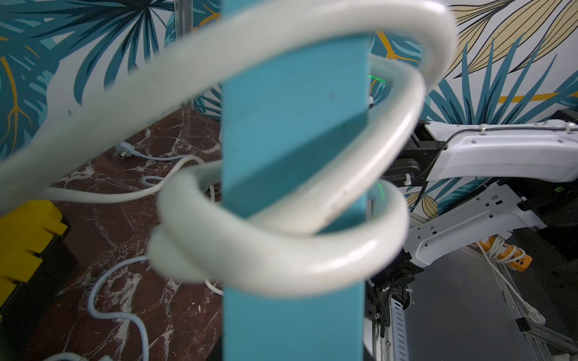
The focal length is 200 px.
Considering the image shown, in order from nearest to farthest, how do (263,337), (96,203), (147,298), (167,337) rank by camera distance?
(263,337)
(167,337)
(147,298)
(96,203)

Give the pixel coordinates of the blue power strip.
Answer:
(293,149)

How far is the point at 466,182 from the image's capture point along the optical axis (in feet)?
2.120

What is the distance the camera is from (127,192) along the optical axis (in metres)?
0.465

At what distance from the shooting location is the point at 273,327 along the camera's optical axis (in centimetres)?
5.5

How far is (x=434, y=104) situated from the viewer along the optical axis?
542 mm

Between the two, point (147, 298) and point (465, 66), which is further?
point (465, 66)

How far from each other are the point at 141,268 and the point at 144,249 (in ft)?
0.117

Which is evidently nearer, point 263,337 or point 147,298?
point 263,337

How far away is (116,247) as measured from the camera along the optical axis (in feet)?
1.276

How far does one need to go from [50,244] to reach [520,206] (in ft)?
2.162

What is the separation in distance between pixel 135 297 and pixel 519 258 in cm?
108.9

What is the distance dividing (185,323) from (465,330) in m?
0.678

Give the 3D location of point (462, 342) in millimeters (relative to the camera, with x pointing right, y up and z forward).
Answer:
(432, -379, 501)

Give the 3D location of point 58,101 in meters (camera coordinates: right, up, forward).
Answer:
(-0.473, 0.152, 0.415)

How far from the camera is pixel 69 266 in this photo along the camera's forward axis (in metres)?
0.330

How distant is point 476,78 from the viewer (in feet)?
1.598

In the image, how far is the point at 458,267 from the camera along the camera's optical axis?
0.667 metres
